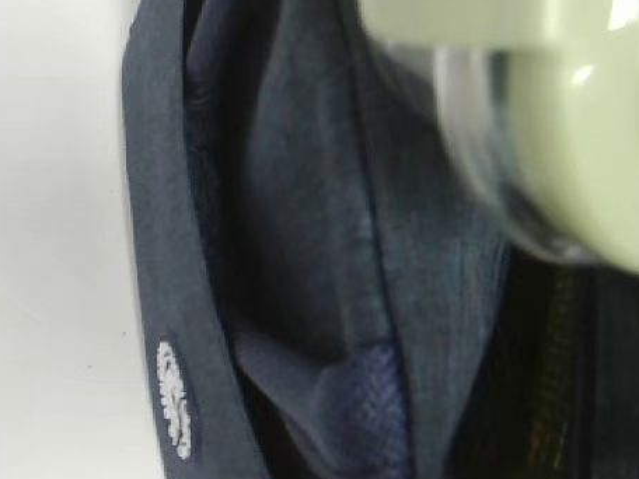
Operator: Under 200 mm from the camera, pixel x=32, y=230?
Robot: no
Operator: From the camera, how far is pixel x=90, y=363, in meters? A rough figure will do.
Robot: 0.32
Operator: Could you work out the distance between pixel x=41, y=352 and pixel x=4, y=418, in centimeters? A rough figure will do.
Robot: 3
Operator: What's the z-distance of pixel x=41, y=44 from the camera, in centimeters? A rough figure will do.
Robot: 32
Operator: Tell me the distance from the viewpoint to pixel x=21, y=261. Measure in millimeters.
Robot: 319
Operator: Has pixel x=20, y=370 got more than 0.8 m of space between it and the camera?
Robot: no
